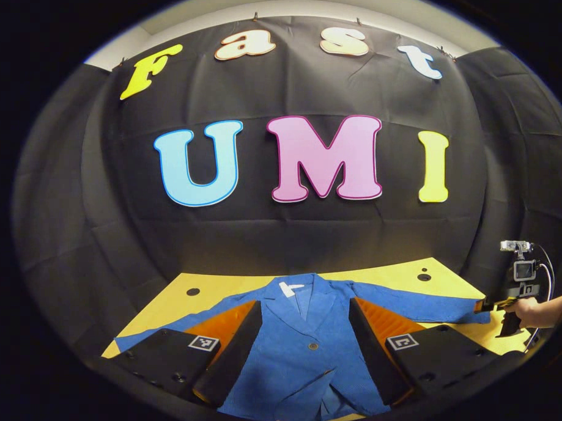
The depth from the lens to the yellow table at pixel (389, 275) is 596 millimetres.
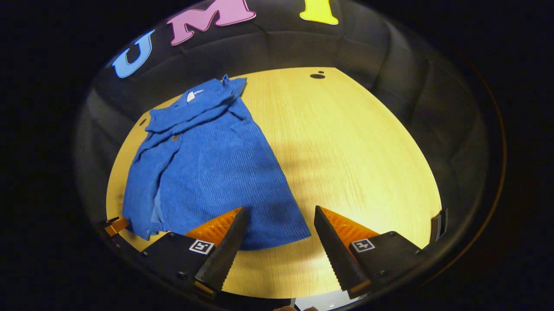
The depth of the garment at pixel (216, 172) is 213 millimetres.
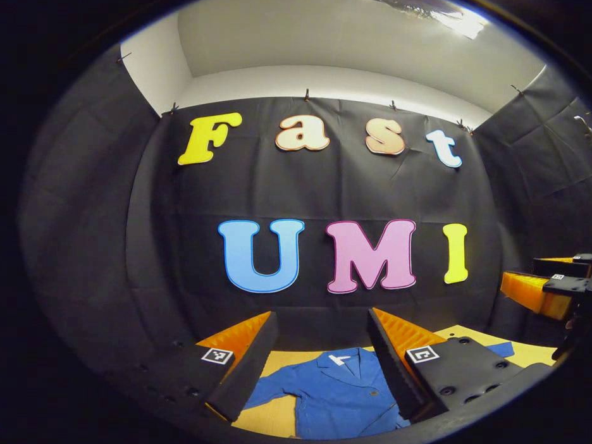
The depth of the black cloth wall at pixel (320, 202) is 799 millimetres.
